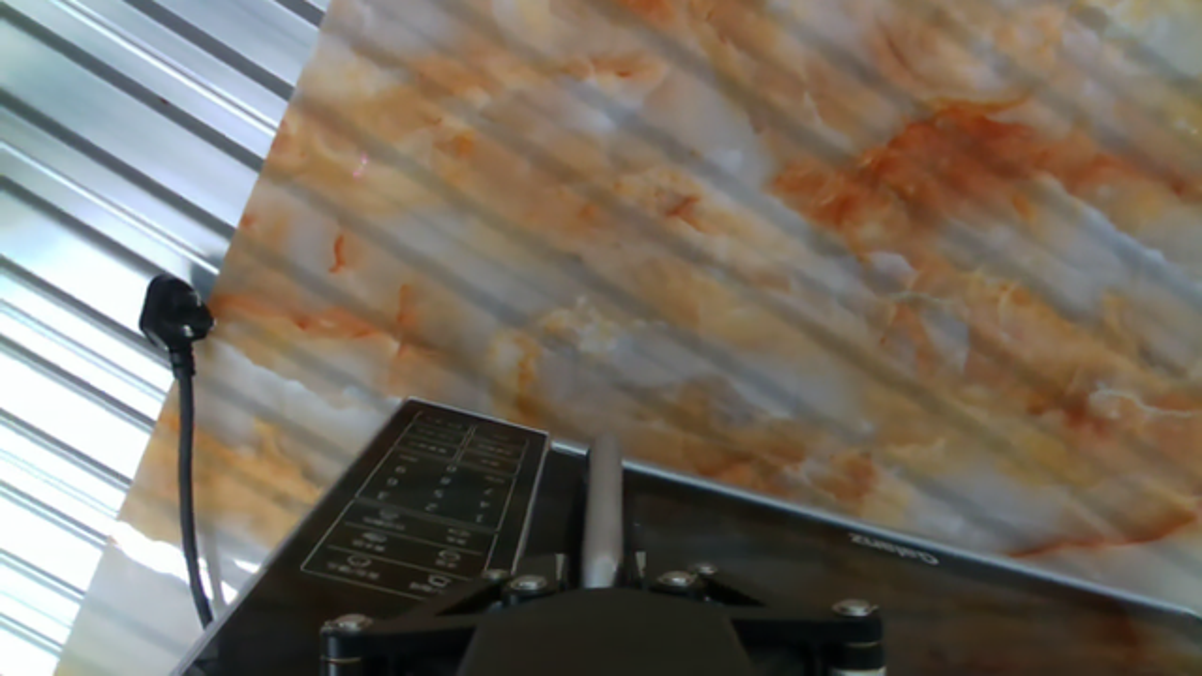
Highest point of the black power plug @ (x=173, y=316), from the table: 0.031 m
